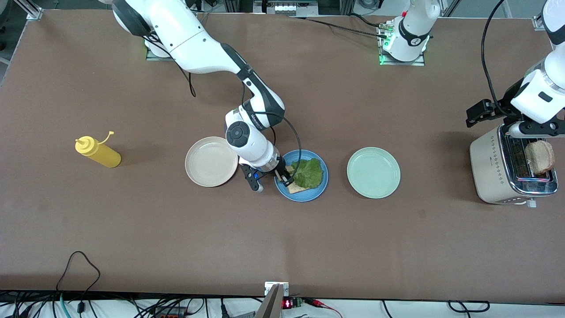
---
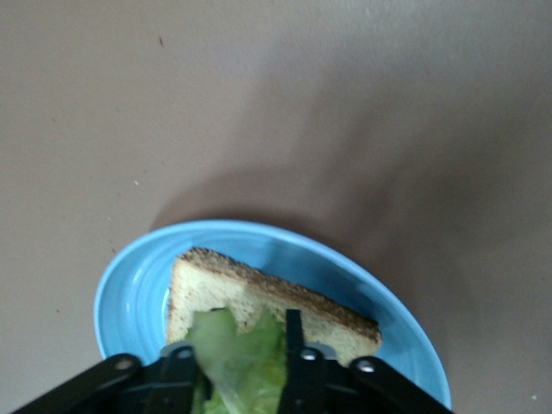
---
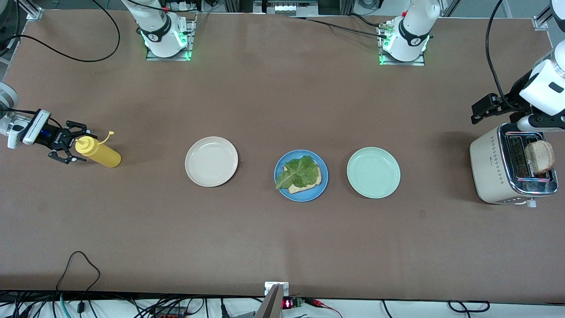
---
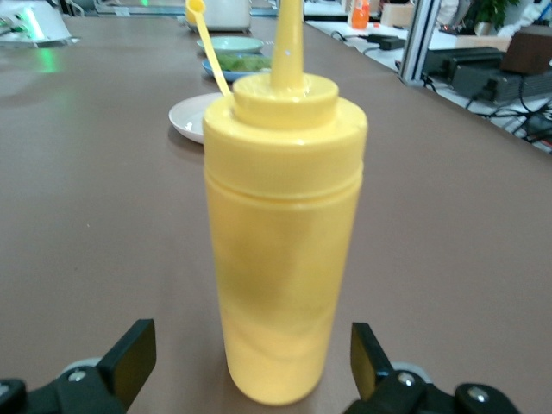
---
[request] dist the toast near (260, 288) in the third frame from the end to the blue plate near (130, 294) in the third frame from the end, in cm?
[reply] 9.1 cm.
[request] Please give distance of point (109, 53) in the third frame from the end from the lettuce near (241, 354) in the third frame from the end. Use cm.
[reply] 15.4 cm.
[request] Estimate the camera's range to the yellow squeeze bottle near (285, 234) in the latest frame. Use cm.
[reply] 11.7 cm.
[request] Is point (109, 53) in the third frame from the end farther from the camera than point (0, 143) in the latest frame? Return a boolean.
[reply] False
